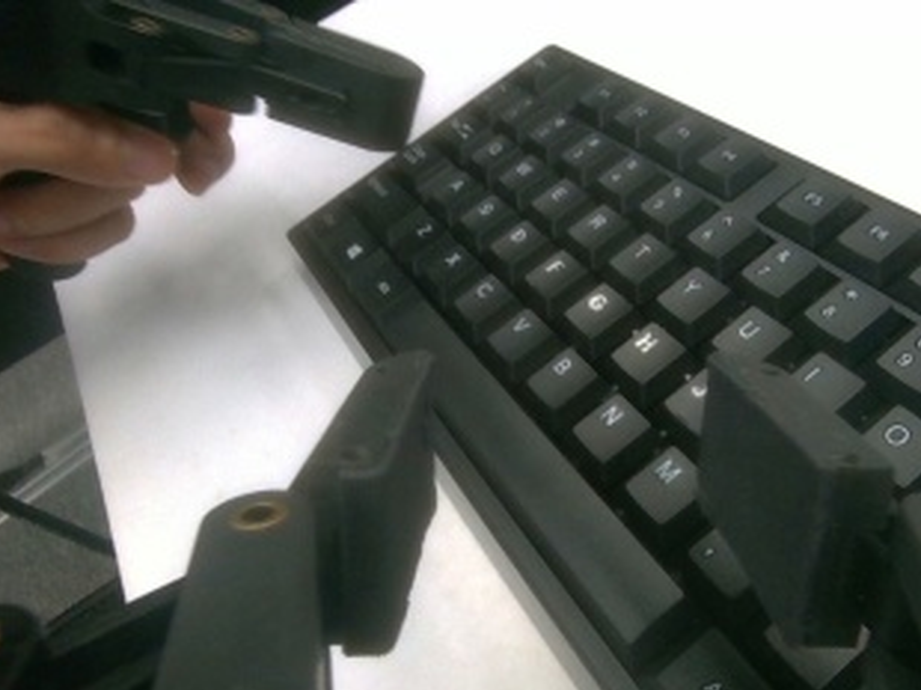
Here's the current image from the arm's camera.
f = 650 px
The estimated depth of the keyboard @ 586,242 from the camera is 18.1 cm.
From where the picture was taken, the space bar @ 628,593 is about 12.6 cm away.
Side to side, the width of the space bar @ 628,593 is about 1.8 cm.
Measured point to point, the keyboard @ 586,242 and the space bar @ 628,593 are 9.6 cm apart.
